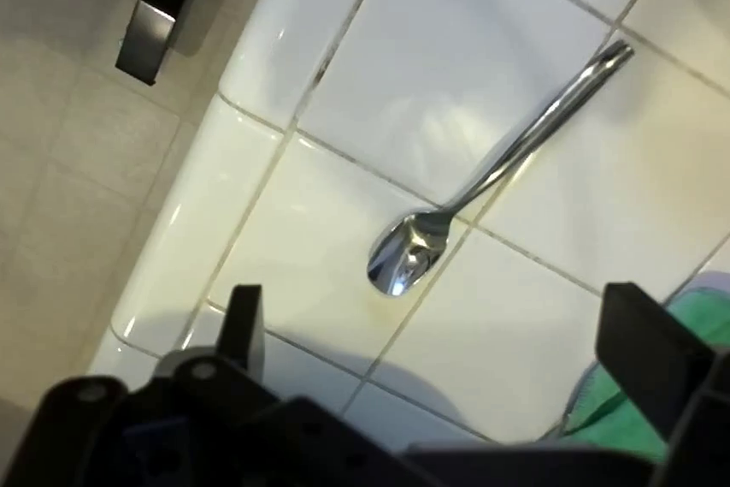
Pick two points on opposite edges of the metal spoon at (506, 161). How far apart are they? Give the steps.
Actual size ~ 16.3 cm
Edge pixels: (372, 283), (632, 49)
Size in the image = sqrt((632 - 372)**2 + (283 - 49)**2) = 350 px
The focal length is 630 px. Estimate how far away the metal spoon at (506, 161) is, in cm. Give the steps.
Distance = focal length * actual size / size in the image = 630 * 16.3 / 350 = 29.3 cm
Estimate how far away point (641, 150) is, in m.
0.299
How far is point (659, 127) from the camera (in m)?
0.294
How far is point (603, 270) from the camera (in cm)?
32.6
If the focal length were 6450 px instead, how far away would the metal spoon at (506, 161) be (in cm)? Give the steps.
Distance = focal length * actual size / size in the image = 6450 * 16.3 / 350 = 300.4 cm
